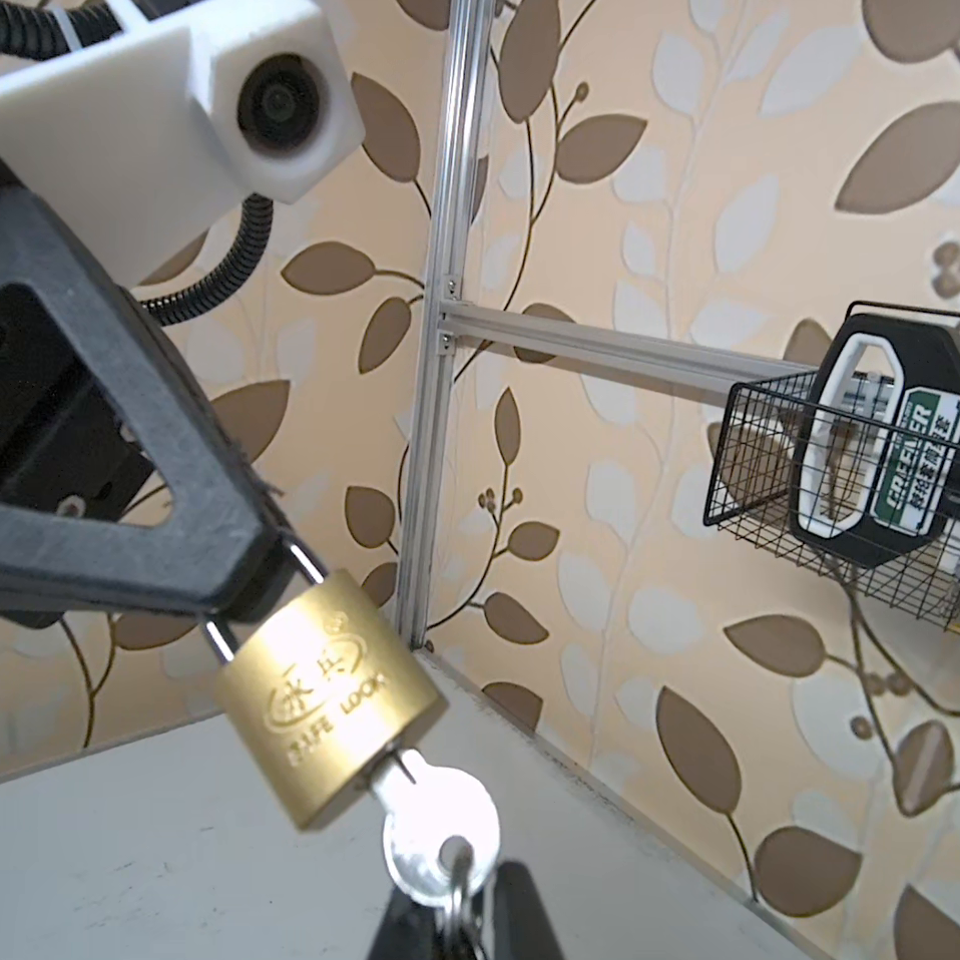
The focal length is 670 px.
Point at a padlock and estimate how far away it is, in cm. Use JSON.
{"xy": [328, 696], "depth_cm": 8.8}
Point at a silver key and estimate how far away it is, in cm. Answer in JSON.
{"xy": [438, 832], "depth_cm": 8.7}
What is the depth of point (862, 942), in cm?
54.8
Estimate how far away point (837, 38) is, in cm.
50.3
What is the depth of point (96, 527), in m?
0.102
